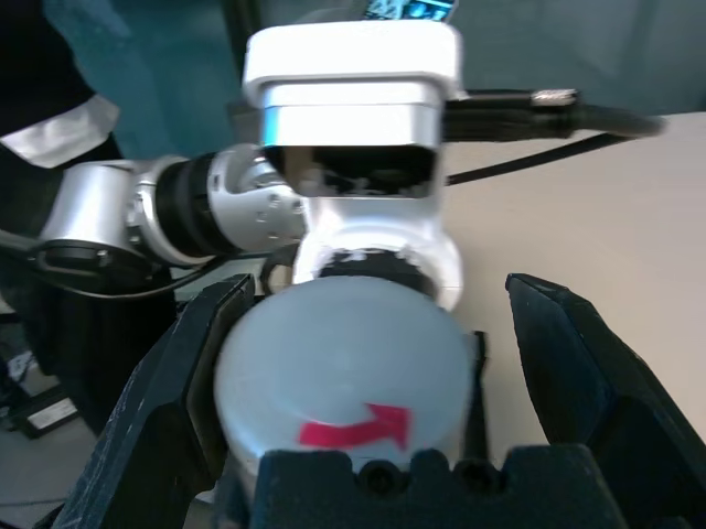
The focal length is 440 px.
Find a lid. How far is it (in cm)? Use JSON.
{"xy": [343, 365], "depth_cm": 9.0}
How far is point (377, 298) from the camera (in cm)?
10.4
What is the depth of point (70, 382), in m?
0.779
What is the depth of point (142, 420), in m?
0.071
